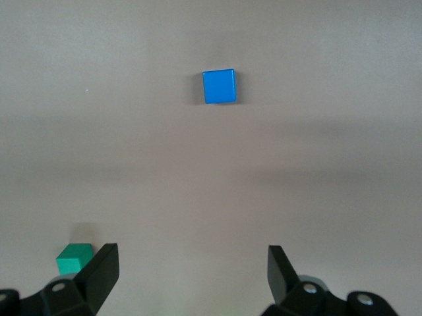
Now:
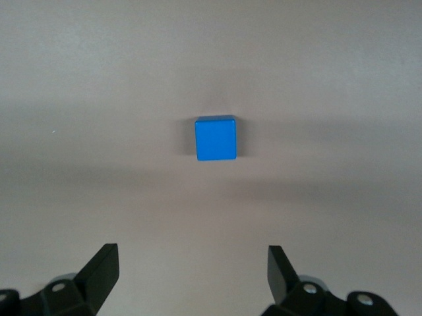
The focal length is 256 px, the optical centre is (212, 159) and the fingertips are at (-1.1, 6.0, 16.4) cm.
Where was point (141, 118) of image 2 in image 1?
[158, 75]
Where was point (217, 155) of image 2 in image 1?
[221, 98]
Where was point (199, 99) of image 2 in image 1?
[204, 57]
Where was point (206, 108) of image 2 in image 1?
[210, 64]
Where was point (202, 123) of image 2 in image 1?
[208, 73]
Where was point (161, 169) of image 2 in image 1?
[175, 117]
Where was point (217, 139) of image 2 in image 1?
[221, 85]
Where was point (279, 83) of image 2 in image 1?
[267, 41]
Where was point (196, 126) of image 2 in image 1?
[203, 76]
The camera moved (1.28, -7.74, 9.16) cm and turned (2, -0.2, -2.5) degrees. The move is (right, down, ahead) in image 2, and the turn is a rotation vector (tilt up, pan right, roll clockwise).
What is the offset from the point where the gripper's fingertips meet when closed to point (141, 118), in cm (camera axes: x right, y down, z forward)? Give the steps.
Match in image 1: (158, 75)
Lens distortion: small
With the camera's turn undone = (158, 75) rotated by (-2, 0.2, 2.5) degrees = (163, 83)
Parallax in y = 83 - 118 = -35 px
Pixels from centre = 83 - 159 = -76 px
Depth = (focal length * move down - pixels from centre * move ahead) / parallax = (256 * (-7.74) - (-76) * 9.16) / (-35) = (-1981.44 - (-696.16)) / (-35) = -1285.28 / (-35) = 36.7 cm
Right of the camera = (x - centre x) * depth / focal length = (141 - 212) * 36.7 / 256 = -10.2 cm
Down from the camera = (y - centre y) * depth / focal length = (118 - 159) * 36.7 / 256 = -5.9 cm
Offset = (right, down, depth) - fingertips = (-10.2, -5.9, 36.7) - (-1.1, 6.0, 16.4) = (-9.1, -11.9, 20.3) cm
Would the fingertips close on that exact spot? no
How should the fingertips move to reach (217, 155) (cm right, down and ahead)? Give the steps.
Match in image 1: (221, 98)
Lens distortion: small
With the camera's turn undone = (221, 98) rotated by (-2, 0.2, 2.5) degrees = (224, 108)
Parallax in y = 108 - 155 = -47 px
Pixels from centre = 108 - 159 = -51 px
Depth = (focal length * move down - pixels from centre * move ahead) / parallax = (256 * (-7.74) - (-51) * 9.16) / (-47) = (-1981.44 - (-467.16)) / (-47) = -1514.28 / (-47) = 32.2 cm
Right of the camera = (x - centre x) * depth / focal length = (217 - 212) * 32.2 / 256 = 0.6 cm
Down from the camera = (y - centre y) * depth / focal length = (155 - 159) * 32.2 / 256 = -0.5 cm
Offset = (right, down, depth) - fingertips = (0.6, -0.5, 32.2) - (-1.1, 6.0, 16.4) = (1.7, -6.5, 15.8) cm
Would the fingertips close on that exact spot? no
